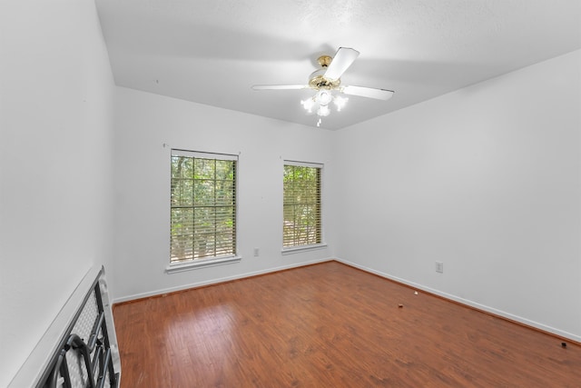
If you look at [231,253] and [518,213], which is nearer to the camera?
[518,213]

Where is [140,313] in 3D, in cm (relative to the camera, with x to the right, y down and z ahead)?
(-160, 128, 256)

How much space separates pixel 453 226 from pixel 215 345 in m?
2.94

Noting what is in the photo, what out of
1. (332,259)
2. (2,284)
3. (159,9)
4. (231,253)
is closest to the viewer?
(2,284)

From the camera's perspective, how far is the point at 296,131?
425cm

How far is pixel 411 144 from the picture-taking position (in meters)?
3.42

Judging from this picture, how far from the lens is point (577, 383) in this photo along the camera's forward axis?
1661 mm

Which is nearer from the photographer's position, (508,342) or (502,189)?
(508,342)

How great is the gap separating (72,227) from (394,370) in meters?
2.26

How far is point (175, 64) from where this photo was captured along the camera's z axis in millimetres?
2348

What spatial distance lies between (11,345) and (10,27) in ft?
2.84

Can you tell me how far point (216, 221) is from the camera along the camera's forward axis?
138 inches

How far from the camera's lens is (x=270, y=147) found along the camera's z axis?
395 centimetres

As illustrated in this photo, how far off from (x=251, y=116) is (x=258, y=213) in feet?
4.97

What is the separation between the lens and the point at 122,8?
166 centimetres

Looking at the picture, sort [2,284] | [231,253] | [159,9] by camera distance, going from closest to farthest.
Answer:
[2,284] → [159,9] → [231,253]

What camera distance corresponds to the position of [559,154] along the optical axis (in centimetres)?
222

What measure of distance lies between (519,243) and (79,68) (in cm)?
384

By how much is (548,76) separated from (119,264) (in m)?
4.89

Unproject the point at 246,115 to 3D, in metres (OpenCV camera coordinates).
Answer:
(-0.68, -1.21, 3.71)

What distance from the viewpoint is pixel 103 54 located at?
6.42 feet

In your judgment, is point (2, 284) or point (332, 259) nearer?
point (2, 284)

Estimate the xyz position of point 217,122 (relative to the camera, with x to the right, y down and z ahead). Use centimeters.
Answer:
(-105, -103, 346)
